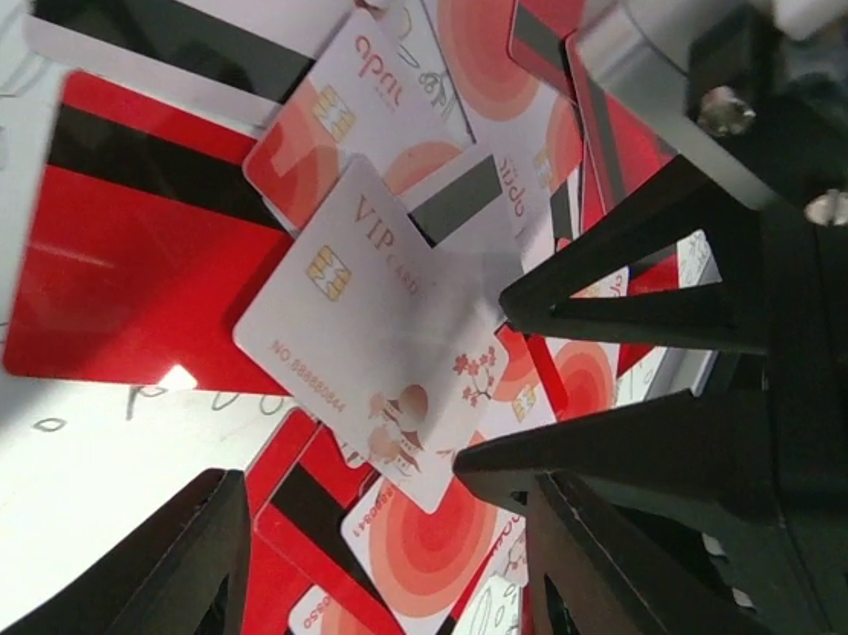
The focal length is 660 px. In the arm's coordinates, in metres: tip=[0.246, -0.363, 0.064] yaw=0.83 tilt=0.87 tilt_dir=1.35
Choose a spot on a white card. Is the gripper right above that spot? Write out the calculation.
White card: pixel (364, 328)
Going straight down, the gripper lands at: (193, 428)
Offset right in the picture ≈ 0.045 m
Offset up in the picture ≈ 0.016 m
Picture right, in the arm's axes = (cos(yaw), sin(yaw)) = (cos(0.83), sin(0.83)) = (0.675, 0.738)
Picture up, in the arm's axes = (-sin(yaw), cos(yaw)) = (-0.738, 0.675)
Move = offset right × picture right + offset up × picture up = 0.045 × (0.675, 0.738) + 0.016 × (-0.738, 0.675) = (0.019, 0.044) m
New position = tip + move = (0.246, -0.363) + (0.019, 0.044) = (0.265, -0.319) m
Length of the move = √(0.019² + 0.044²) = 0.048 m
Lined up (within 0.02 m)? 0.048 ≥ 0.02, so no
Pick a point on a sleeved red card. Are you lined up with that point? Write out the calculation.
Sleeved red card: pixel (158, 244)
Going straight down, the gripper lands at: (193, 428)
Offset right in the picture ≈ -0.008 m
Offset up in the picture ≈ 0.038 m
Picture right, in the arm's axes = (cos(yaw), sin(yaw)) = (cos(0.83), sin(0.83)) = (0.675, 0.738)
Picture up, in the arm's axes = (-sin(yaw), cos(yaw)) = (-0.738, 0.675)
Move = offset right × picture right + offset up × picture up = -0.008 × (0.675, 0.738) + 0.038 × (-0.738, 0.675) = (-0.033, 0.020) m
New position = tip + move = (0.246, -0.363) + (-0.033, 0.020) = (0.213, -0.343) m
Length of the move = √((-0.033)² + 0.020²) = 0.039 m
Lined up (within 0.02 m)? 0.039 ≥ 0.02, so no
